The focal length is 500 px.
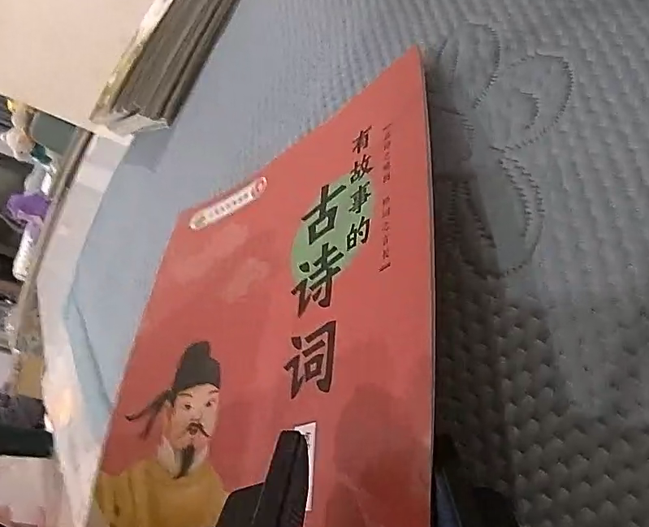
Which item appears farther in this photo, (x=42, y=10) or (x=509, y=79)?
(x=42, y=10)

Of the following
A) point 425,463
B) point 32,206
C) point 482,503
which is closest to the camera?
point 482,503

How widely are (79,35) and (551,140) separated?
1.734 metres

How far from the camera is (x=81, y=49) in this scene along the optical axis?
145.6 cm

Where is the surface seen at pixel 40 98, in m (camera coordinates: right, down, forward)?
(-0.969, -0.585, 1.449)

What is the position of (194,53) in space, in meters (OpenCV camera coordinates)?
(-0.116, -0.187, 0.406)

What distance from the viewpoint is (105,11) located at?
144.1cm

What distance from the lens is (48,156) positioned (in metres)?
2.246

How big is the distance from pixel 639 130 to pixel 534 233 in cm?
4.9

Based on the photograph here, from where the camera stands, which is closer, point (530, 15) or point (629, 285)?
point (629, 285)

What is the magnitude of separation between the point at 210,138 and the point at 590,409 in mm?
317

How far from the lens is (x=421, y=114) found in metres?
0.181

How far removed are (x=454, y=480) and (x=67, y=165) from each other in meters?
1.916

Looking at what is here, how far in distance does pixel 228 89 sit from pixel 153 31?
0.114 metres

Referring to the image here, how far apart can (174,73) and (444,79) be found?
0.282 metres

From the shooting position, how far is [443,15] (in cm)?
21.9

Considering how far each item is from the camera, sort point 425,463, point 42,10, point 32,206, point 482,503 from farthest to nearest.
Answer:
point 32,206 → point 42,10 → point 425,463 → point 482,503

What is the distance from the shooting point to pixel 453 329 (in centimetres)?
15.6

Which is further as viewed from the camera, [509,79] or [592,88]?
[509,79]

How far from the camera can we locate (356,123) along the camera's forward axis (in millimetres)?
215

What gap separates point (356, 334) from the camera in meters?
0.150

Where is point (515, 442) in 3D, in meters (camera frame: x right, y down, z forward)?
(0.054, 0.050, 0.127)

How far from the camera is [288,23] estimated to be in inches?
13.41
